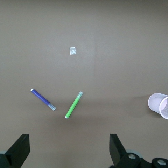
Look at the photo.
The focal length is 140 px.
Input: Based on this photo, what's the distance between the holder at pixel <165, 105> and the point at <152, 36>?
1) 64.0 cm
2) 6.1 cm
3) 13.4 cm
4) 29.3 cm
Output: 4
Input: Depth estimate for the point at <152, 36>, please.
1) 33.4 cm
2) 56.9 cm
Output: 2
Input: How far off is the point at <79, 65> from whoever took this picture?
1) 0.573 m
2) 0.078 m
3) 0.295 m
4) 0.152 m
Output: 1
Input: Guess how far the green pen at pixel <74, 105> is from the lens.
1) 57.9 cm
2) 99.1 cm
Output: 1
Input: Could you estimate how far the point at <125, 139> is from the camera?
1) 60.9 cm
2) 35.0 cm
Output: 1
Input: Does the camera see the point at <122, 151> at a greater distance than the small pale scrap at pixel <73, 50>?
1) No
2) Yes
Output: 1
